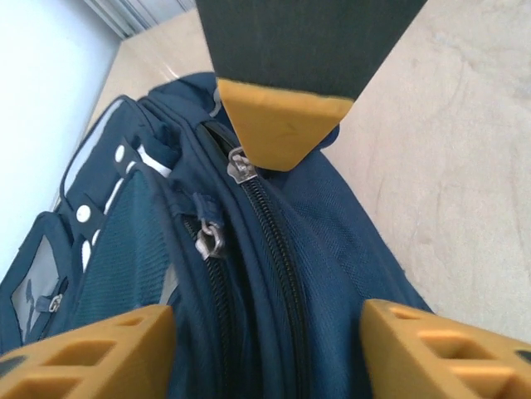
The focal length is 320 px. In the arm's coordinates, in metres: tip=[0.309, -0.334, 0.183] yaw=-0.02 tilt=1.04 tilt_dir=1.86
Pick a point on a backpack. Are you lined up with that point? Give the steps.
Backpack: at (266, 261)
Going straight down, the gripper lands at: (274, 318)
Offset right in the image ≈ -0.002 m
Offset up in the image ≈ 0.018 m
Image right, in the arm's axes = (cos(yaw), sin(yaw)) = (cos(-0.02), sin(-0.02)) = (1.000, -0.020)
Image up, in the arm's axes = (-sin(yaw), cos(yaw)) = (0.020, 1.000)
Move = offset right × image right + offset up × image up = -0.002 × (1.000, -0.020) + 0.018 × (0.020, 1.000) = (-0.002, 0.018) m
Target = tip + move = (0.309, -0.334) + (-0.002, 0.018) = (0.307, -0.316) m
Length of the move = √((-0.002)² + 0.018²) = 0.018 m
Lined up (within 0.02 m)? 0.018 < 0.02, so yes
